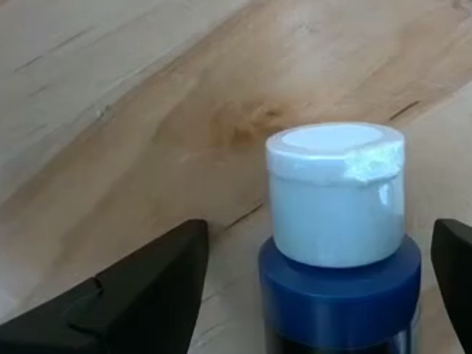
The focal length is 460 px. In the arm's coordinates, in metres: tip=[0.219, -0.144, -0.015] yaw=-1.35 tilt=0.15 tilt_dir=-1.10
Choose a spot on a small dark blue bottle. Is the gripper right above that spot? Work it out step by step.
Small dark blue bottle: pixel (336, 269)
Spot straight below the gripper: (322, 237)
Offset right in the image ≈ -0.002 m
Offset up in the image ≈ 0.005 m, after correcting for the viewing angle (in raw pixels, the point is below the landing spot)
Image right, in the arm's axes = (cos(yaw), sin(yaw)) = (cos(-1.35), sin(-1.35)) = (0.219, -0.976)
Image up, in the arm's axes = (-sin(yaw), cos(yaw)) = (0.976, 0.219)
Move = offset right × image right + offset up × image up = -0.002 × (0.219, -0.976) + 0.005 × (0.976, 0.219) = (0.004, 0.003) m
Goal = tip + move = (0.219, -0.144) + (0.004, 0.003) = (0.223, -0.141) m
Distance to move = √(0.004² + 0.003²) = 0.005 m
Lined up (within 0.02 m)? 0.005 < 0.02, so yes
